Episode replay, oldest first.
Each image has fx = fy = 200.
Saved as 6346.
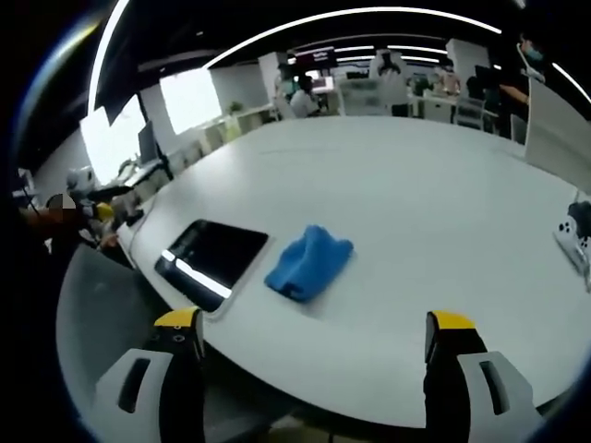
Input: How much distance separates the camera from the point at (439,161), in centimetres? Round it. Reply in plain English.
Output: About 43 centimeters.
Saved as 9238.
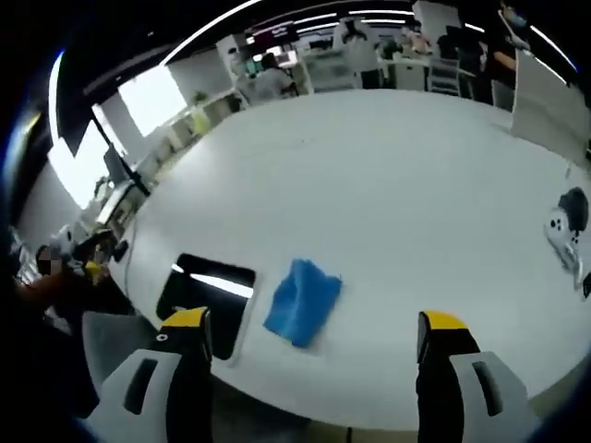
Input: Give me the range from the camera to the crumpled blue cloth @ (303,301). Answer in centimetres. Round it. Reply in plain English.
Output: Looks like 22 centimeters.
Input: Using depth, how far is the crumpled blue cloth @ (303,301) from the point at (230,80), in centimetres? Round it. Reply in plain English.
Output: About 491 centimeters apart.
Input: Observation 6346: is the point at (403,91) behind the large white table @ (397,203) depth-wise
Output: Yes.
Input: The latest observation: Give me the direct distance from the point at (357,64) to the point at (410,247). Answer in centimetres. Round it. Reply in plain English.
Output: My estimate is 211 centimeters.
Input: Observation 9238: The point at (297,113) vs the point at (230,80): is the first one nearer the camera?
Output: Yes.
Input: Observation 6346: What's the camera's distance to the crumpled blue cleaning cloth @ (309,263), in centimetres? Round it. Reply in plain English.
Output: Approximately 21 centimeters.
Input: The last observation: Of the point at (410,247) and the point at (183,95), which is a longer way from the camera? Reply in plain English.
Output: The point at (183,95), it's more distant.
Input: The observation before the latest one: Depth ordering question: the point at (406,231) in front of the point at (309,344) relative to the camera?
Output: No.
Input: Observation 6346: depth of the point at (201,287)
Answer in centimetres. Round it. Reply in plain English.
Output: Roughly 25 centimeters from the viewpoint.
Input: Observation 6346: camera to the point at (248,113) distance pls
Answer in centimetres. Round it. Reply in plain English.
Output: The point at (248,113) sits about 354 centimeters away.
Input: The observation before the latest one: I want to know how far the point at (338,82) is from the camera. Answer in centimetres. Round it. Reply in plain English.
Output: The point at (338,82) sits about 158 centimeters away.
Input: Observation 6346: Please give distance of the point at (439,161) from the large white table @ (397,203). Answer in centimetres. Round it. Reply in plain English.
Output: Just about 28 centimeters.
